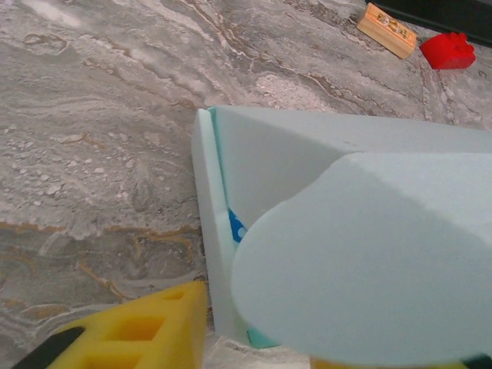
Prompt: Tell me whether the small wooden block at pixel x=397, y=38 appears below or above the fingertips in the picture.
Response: above

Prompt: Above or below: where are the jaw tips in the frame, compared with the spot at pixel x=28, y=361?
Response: above

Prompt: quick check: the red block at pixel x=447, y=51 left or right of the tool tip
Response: right

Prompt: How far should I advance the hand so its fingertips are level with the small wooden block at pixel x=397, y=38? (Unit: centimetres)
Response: ~25.9 centimetres

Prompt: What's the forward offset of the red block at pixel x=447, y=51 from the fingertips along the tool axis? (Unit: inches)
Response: ~10.9 inches

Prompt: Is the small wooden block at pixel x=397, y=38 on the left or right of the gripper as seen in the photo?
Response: right

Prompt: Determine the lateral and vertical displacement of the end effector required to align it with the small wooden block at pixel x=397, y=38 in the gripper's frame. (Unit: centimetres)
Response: right: 14.0 centimetres, up: 7.5 centimetres

